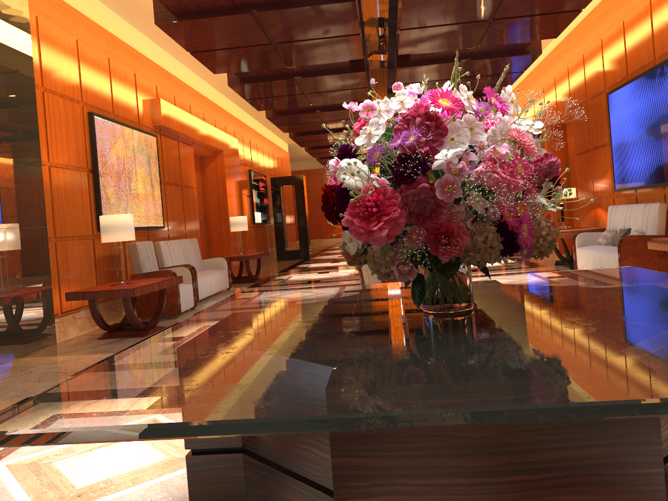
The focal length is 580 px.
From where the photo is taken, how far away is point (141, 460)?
2636 millimetres

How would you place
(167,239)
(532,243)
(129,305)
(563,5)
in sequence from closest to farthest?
(532,243) < (129,305) < (563,5) < (167,239)

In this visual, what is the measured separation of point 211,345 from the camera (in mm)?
1359

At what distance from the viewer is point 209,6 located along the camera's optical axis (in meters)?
6.06

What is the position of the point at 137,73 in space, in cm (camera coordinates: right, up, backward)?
(-293, 230, -864)

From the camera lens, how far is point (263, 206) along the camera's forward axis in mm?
16540

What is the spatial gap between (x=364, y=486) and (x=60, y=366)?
4.57 metres

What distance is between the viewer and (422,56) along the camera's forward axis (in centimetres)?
863

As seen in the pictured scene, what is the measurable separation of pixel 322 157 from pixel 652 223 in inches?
573

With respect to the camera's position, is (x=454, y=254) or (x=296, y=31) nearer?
(x=454, y=254)

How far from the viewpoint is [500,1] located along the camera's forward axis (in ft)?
21.1

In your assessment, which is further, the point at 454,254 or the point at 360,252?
the point at 360,252

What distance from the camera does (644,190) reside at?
25.1 feet

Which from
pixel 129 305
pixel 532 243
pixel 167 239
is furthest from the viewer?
pixel 167 239

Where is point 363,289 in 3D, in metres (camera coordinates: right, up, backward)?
(0.11, -0.24, -2.22)

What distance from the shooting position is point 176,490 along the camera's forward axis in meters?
2.30

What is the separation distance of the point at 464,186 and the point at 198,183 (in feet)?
37.0

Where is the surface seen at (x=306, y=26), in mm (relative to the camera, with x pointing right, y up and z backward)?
(-318, 2308, -6638)

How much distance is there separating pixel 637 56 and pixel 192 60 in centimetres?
726

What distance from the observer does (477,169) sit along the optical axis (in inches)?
51.8

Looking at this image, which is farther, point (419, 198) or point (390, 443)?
point (419, 198)

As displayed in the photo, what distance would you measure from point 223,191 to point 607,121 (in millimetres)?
7528

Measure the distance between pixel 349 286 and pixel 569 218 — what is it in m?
10.6
